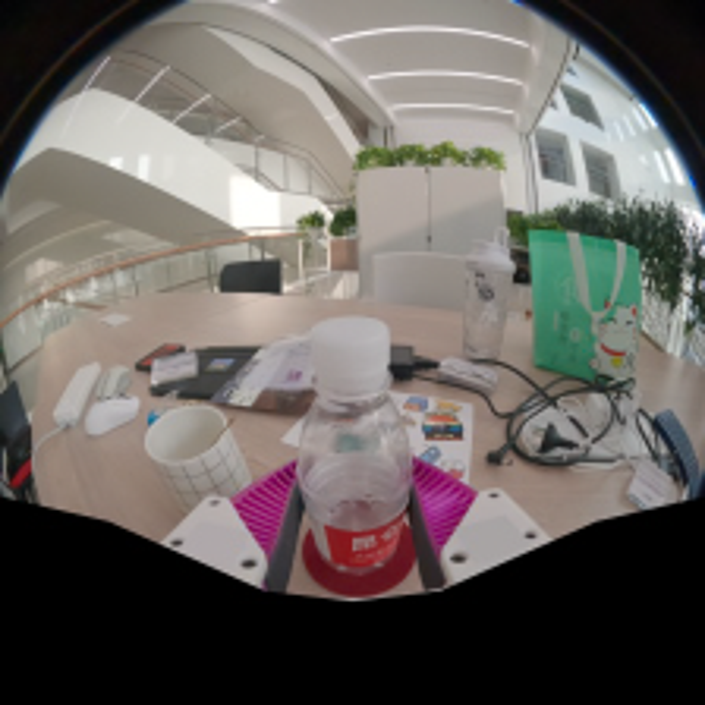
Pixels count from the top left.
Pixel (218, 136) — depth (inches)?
120.1 inches
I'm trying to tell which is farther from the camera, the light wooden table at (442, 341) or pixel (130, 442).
The light wooden table at (442, 341)
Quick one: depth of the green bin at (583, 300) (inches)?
12.6 inches
